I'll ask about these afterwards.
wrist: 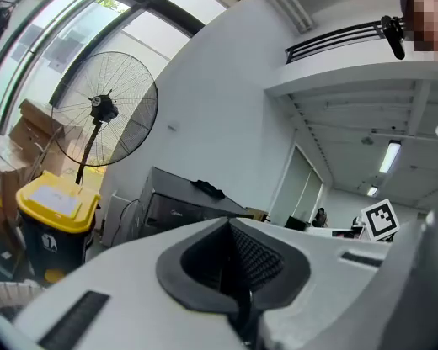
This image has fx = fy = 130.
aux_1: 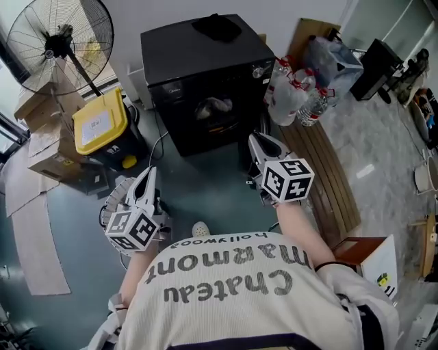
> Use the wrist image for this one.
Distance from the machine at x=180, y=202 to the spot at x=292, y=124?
Around 2.52 m, point to point.
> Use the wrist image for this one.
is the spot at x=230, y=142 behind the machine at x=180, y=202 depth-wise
yes
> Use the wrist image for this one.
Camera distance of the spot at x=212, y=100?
1.27 m from the camera.
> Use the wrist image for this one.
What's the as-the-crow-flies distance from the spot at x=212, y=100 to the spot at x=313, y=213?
They're about 5.78 m apart.
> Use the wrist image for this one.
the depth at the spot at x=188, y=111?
1.18 m from the camera.
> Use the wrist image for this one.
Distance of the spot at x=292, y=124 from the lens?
2.13 m.
